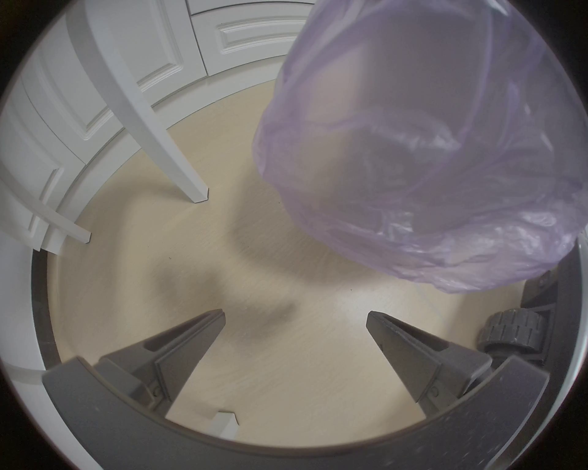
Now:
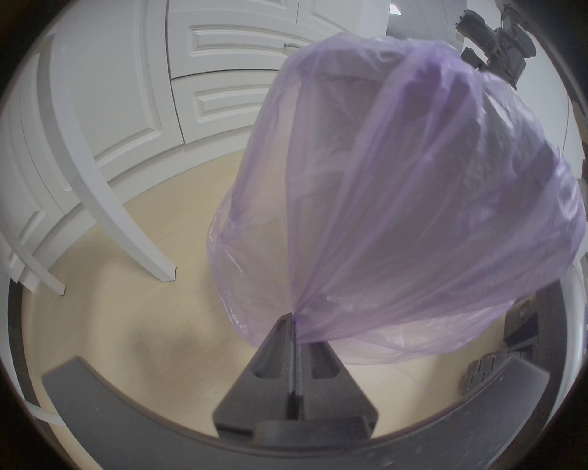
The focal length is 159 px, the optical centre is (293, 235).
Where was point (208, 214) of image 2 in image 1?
[238, 139]
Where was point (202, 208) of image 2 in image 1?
[232, 134]
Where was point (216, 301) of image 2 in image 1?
[252, 217]
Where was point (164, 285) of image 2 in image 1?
[196, 205]
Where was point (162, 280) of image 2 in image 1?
[194, 201]
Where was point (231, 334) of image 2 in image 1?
[267, 248]
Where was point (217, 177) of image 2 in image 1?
[244, 106]
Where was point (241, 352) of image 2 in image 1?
[276, 266]
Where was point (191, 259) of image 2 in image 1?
[224, 179]
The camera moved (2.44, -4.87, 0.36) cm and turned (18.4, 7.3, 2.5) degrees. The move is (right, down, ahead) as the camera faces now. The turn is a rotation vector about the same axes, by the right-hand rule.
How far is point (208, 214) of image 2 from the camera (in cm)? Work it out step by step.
Same point in image 1: (238, 139)
Lens distortion: too large to triangulate
Depth ≈ 30.7 cm
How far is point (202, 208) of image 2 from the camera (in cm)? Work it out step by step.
Same point in image 1: (232, 134)
Lens distortion: too large to triangulate
Depth ≈ 31.8 cm
